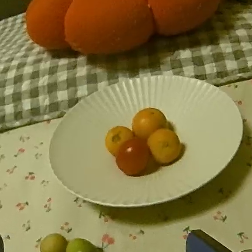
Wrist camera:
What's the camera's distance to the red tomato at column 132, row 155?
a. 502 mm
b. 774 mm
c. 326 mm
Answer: c. 326 mm
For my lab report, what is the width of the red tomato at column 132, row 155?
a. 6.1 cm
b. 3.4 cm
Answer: b. 3.4 cm
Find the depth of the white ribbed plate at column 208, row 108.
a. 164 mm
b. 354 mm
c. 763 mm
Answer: b. 354 mm
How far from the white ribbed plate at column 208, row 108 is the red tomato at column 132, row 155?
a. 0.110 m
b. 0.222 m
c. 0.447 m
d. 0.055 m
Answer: a. 0.110 m
